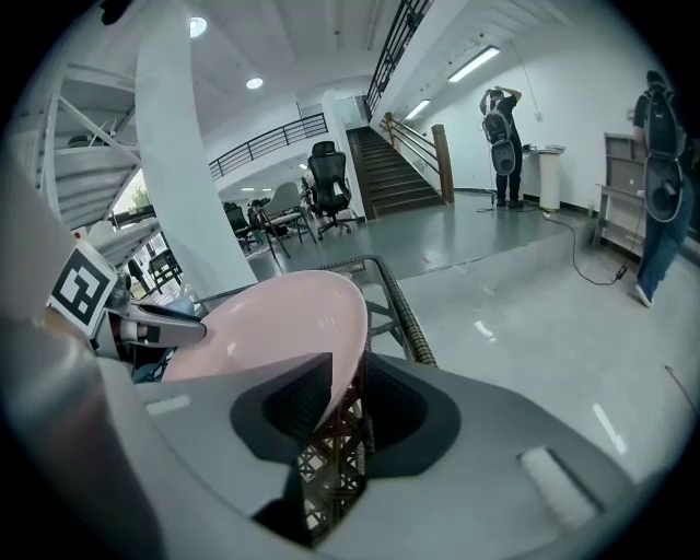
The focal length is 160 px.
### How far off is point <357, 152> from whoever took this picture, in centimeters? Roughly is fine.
Roughly 201 cm

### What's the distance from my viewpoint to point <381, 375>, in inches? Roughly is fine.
Roughly 3 in

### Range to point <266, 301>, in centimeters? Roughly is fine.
Roughly 17 cm

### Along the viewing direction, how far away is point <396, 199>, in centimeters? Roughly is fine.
Roughly 263 cm

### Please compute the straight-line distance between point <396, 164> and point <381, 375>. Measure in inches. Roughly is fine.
Roughly 166 in

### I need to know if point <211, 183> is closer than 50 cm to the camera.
No

